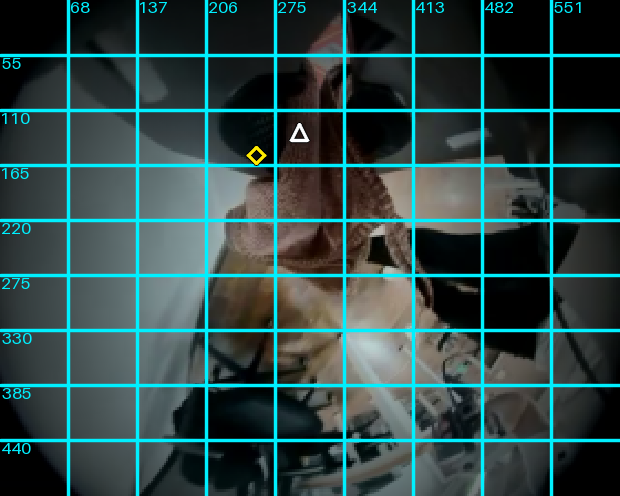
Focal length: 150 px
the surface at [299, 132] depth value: 0.072m
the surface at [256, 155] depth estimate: 0.065m
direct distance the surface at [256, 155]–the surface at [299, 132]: 0.031m
